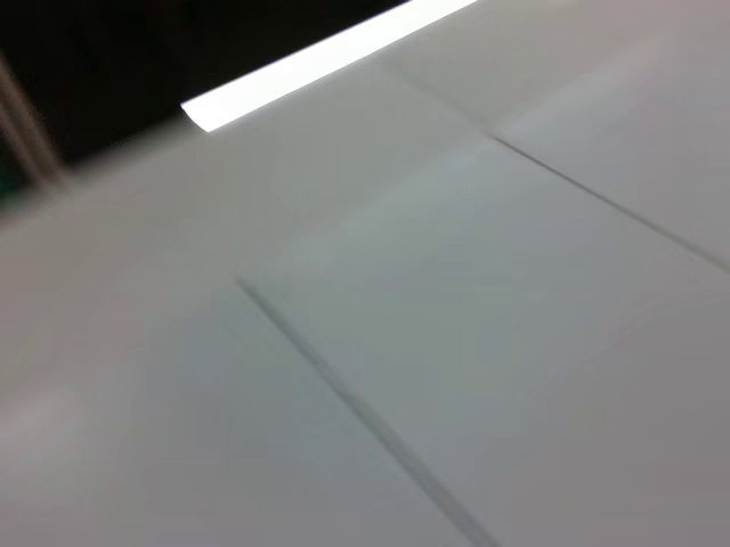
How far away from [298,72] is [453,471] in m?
0.570

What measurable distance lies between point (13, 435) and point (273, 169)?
1.144 ft

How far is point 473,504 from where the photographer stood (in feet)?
1.575

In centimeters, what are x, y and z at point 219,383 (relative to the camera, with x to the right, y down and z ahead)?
(-12.3, 8.7, 55.6)

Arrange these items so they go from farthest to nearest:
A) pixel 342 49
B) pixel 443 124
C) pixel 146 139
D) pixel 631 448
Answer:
pixel 146 139
pixel 342 49
pixel 443 124
pixel 631 448

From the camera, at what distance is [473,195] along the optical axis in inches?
27.05

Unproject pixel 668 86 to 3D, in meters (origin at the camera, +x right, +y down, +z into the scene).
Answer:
(0.337, -0.216, 0.794)

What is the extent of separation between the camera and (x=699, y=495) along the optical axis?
0.476 meters

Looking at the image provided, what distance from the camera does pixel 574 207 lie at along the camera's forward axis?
0.669 m

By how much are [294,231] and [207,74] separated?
1517 millimetres

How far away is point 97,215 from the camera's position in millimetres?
693

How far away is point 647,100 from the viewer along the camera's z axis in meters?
0.777

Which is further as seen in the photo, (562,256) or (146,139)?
(146,139)

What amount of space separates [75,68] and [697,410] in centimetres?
183.3

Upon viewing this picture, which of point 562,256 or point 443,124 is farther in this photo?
point 443,124

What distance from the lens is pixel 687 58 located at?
0.830 meters

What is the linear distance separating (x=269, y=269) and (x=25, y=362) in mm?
216

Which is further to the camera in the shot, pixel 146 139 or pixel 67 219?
pixel 146 139

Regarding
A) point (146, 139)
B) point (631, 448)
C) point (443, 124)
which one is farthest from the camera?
point (146, 139)

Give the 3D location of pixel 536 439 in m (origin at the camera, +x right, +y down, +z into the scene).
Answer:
(0.120, 0.121, 0.510)

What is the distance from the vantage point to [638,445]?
1.648 ft

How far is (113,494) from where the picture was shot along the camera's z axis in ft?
1.640

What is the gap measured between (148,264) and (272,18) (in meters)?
1.657
